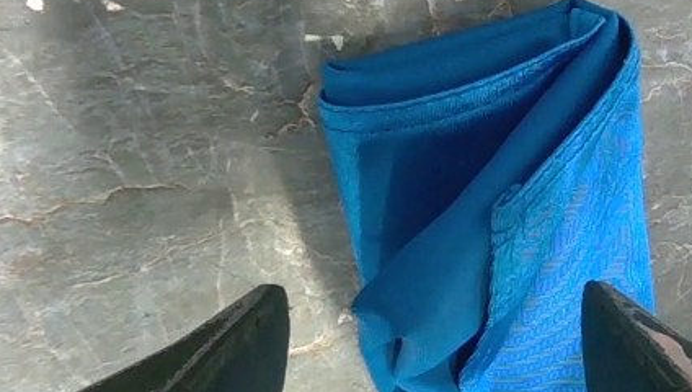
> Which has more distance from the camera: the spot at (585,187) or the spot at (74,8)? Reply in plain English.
The spot at (585,187).
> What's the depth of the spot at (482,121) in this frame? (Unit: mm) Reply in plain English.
It's about 162 mm away.
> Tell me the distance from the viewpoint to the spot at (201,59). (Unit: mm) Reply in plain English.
That's 158 mm.
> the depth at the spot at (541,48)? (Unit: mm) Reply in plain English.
The spot at (541,48) sits about 164 mm away.
